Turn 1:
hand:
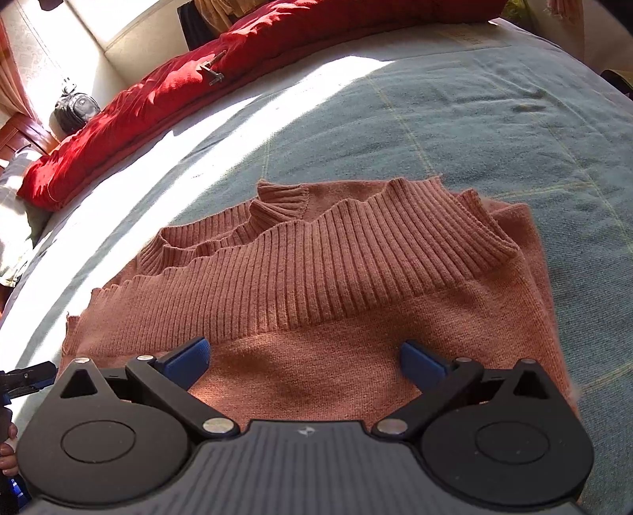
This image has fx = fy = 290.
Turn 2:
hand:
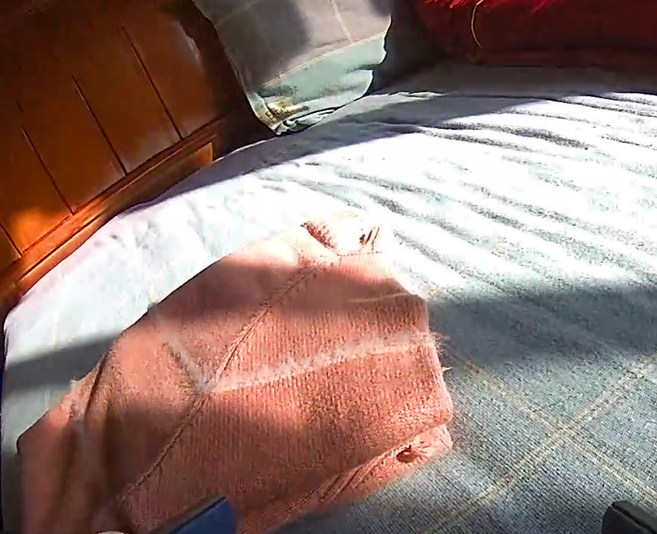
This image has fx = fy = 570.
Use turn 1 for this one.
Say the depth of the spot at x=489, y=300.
Roughly 5.2 in.
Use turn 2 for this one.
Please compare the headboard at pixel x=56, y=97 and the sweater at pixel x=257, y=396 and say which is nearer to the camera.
That would be the sweater.
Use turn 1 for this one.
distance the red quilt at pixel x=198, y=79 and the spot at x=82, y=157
Roughly 19.9 in.
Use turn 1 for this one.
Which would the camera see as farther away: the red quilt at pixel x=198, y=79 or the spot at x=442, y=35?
The red quilt at pixel x=198, y=79 lies farther out.
